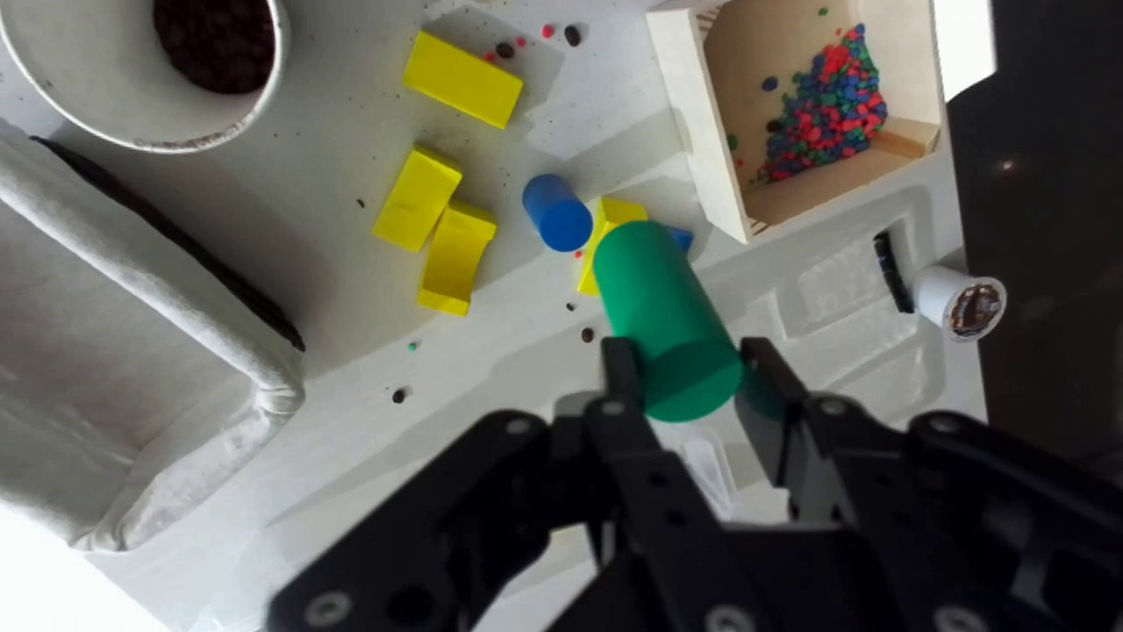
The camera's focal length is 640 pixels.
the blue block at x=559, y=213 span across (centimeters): 2.7
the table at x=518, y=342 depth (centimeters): 42.9
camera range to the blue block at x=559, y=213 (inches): 13.3
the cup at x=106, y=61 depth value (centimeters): 26.3
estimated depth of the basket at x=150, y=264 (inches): 11.3
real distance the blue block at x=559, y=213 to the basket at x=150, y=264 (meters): 0.191
